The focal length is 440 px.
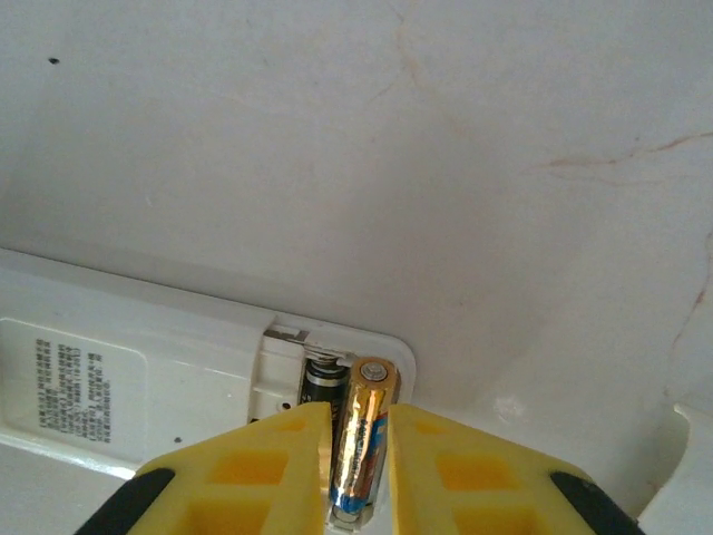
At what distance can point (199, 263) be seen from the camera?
0.374 feet

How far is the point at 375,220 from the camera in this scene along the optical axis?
0.339 feet

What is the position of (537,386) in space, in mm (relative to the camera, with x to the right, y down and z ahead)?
(44, 29, 105)

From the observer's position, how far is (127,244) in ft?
0.383

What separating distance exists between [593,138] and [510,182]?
19mm

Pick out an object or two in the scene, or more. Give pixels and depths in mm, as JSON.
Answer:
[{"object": "held battery", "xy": [362, 446], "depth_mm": 102}, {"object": "remote control", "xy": [146, 336], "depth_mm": 102}]

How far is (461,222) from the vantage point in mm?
100

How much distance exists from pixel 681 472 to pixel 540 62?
0.094m

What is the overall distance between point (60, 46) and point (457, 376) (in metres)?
0.128

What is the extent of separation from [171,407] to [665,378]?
116 mm

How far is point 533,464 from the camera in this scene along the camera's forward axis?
66 mm

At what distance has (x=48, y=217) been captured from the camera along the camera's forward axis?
0.391 feet

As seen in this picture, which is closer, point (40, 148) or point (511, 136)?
point (511, 136)

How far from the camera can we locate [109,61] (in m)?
0.107

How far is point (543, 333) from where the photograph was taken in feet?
0.335

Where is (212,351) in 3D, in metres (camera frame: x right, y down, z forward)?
(-0.033, 0.019, 0.100)
